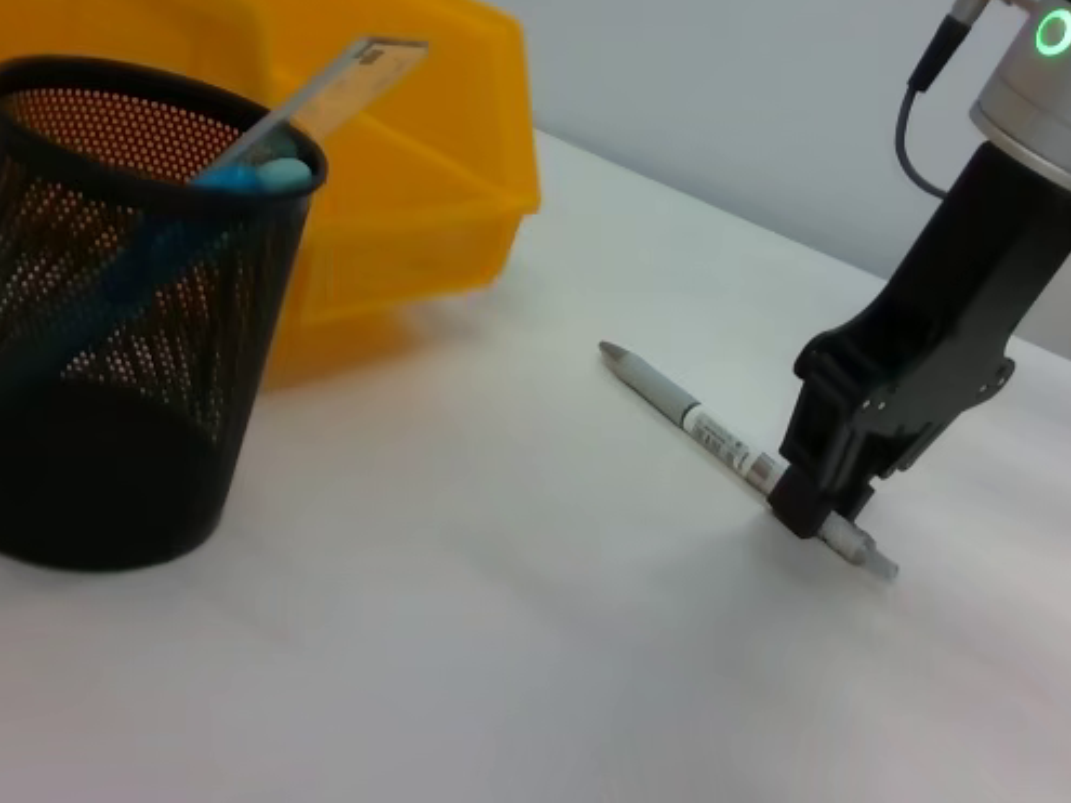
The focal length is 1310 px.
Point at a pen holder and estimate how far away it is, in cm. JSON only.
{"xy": [120, 288], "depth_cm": 29.5}
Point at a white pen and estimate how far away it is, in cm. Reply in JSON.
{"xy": [758, 468], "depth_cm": 47.8}
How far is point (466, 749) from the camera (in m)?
0.306
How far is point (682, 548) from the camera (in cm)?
42.2
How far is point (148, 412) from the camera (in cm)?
31.2
